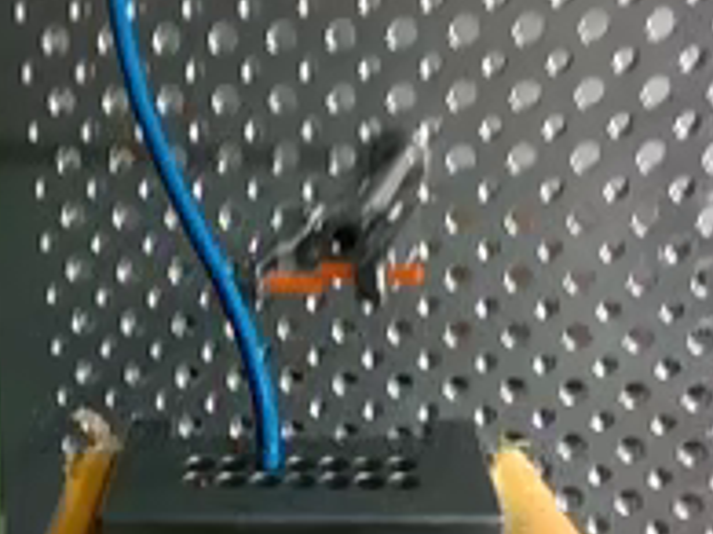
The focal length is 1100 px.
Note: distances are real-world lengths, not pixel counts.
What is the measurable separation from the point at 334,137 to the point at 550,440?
131 mm

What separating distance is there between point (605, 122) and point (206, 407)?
0.571 ft

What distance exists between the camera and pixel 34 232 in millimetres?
402

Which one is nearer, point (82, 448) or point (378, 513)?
point (378, 513)

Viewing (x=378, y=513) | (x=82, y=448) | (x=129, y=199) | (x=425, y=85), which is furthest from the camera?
(x=82, y=448)

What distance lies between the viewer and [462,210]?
0.38 m

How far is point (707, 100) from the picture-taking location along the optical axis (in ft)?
1.18

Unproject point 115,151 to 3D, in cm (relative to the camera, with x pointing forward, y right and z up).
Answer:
(39.1, -8.6, 4.1)

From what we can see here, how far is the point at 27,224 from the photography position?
402 mm

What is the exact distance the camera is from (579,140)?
0.37 metres

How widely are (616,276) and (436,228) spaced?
0.202 ft

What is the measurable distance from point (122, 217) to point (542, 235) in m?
0.15

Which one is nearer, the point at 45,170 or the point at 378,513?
the point at 378,513

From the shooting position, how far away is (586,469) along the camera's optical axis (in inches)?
15.51

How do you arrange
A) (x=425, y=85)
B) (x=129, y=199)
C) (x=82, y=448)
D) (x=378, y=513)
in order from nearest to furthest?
(x=378, y=513) < (x=425, y=85) < (x=129, y=199) < (x=82, y=448)

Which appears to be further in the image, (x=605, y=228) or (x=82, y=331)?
(x=82, y=331)

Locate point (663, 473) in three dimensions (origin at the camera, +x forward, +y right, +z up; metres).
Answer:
(0.393, 0.108, -0.073)

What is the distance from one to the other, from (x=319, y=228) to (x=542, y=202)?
13.2cm

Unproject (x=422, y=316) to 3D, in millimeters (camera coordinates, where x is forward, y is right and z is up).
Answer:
(389, 23, -17)

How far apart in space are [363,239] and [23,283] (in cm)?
19.6

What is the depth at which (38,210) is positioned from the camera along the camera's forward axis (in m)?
0.40

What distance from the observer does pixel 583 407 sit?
1.275ft

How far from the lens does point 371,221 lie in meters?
0.26
